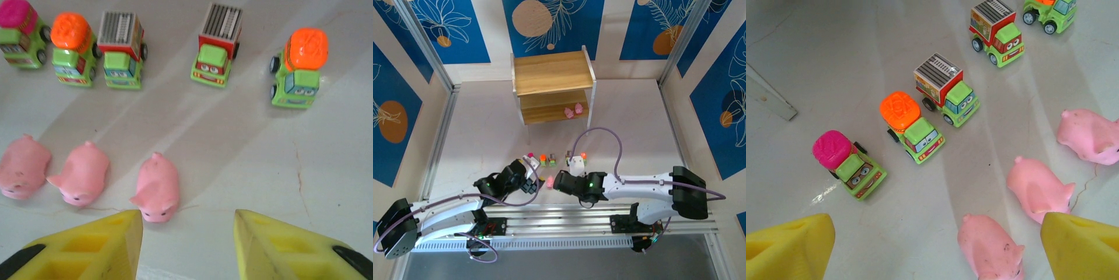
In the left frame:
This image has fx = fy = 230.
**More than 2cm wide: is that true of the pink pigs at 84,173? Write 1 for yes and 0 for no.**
1

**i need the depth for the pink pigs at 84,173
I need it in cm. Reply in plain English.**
About 16.1cm from the camera.

